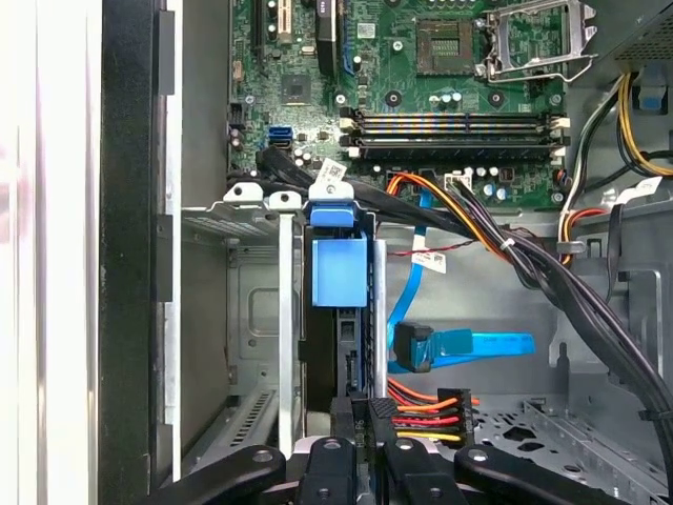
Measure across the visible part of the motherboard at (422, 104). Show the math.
Physical span ≈ 24.2 cm
Opposite edges: (230, 104), (565, 104)
Span in pixels = 565 - 230 = 335 px
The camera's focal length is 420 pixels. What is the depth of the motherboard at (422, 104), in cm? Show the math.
Distance = focal length * physical span / span in pixels = 420 * 24.2 / 335 = 30.3 cm
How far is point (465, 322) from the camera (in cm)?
30.9
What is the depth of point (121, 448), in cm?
14.4
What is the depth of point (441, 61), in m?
0.30
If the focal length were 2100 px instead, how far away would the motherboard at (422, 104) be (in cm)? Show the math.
Distance = focal length * physical span / span in pixels = 2100 * 24.2 / 335 = 151.7 cm
